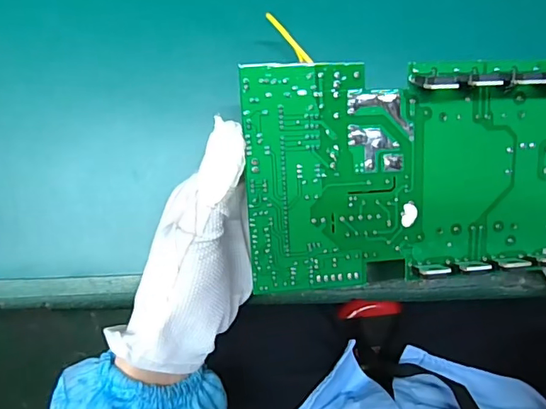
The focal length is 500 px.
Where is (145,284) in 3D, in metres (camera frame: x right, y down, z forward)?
(-0.068, 0.044, 0.277)

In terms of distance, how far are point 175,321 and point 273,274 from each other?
57mm

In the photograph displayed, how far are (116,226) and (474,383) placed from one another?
0.36 metres

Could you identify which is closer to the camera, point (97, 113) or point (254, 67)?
point (254, 67)

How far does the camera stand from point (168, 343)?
0.27 m

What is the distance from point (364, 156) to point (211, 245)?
9.1 cm

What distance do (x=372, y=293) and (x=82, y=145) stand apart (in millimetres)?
210

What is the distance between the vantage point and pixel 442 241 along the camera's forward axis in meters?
0.27

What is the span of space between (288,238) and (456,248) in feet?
0.31

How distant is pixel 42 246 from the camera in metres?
0.32

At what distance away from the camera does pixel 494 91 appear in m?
0.26

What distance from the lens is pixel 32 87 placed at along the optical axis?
32.9 centimetres

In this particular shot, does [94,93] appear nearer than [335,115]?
No

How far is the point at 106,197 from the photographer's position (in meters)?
0.33

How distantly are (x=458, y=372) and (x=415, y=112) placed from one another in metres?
0.32

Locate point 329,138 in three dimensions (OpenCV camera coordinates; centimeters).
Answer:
(3.0, -3.3, 25.6)

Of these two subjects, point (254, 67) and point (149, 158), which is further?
point (149, 158)

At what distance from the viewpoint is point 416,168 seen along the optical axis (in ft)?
0.86

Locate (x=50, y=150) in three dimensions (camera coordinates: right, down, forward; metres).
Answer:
(-0.136, -0.032, 0.328)

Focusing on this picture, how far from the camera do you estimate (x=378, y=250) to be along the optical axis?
268 mm

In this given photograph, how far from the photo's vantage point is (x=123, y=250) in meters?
0.33
